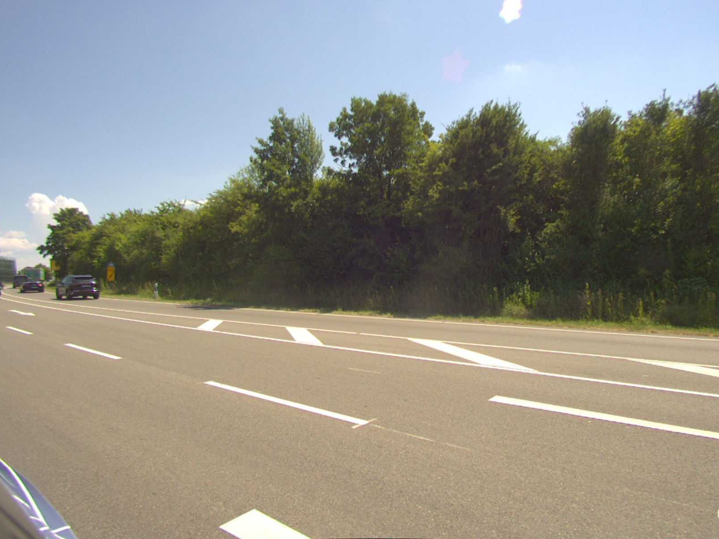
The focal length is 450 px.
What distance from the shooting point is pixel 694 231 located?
1330cm

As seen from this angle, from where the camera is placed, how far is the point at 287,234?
2599 cm

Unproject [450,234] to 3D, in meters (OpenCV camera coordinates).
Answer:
(3.90, -1.45, 19.15)

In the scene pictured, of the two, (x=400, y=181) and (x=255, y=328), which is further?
(x=400, y=181)

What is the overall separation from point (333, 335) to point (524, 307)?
7.40 metres

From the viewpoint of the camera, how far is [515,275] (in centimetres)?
1719

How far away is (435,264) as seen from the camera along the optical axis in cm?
1882

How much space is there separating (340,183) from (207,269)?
12.6m

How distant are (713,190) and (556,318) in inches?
248

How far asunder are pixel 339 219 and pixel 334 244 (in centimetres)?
240

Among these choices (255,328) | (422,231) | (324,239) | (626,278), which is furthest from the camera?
(324,239)

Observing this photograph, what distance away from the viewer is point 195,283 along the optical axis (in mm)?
33198

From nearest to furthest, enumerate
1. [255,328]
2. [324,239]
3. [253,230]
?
[255,328] < [324,239] < [253,230]

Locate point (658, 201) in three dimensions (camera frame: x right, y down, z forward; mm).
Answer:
(9775, -2162, 14211)

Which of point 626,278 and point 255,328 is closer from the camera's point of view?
point 255,328

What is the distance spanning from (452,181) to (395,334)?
817 centimetres

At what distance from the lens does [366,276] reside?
2224 centimetres

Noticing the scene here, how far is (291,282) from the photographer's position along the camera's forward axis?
80.9 ft

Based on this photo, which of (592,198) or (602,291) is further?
(592,198)

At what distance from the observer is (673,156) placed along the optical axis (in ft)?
52.1

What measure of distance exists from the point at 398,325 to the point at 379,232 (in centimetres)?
994

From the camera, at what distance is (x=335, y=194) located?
77.2ft

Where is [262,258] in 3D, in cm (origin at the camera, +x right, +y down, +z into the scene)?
(-602, -69, 2813)
